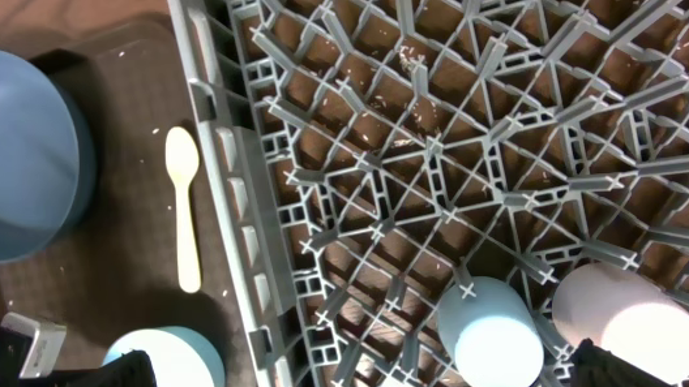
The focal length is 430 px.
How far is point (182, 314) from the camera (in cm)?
43.0
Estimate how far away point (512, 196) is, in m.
0.35
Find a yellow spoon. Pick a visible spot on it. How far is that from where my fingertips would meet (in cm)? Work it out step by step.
Where the fingertips would meet: pixel (353, 385), depth: about 9.5 cm
Yellow spoon: pixel (180, 147), depth: about 40.6 cm
Forward = object depth - fingertip depth = 40.6 - 9.5 = 31.1 cm
Right of the fingertips: about -16.7 cm
Down from the fingertips: about -11.4 cm
Distance = sqrt(forward^2 + right^2 + down^2) = sqrt(31.1^2 + (-16.7)^2 + (-11.4)^2) = 37.1 cm
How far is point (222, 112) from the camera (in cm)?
33.3
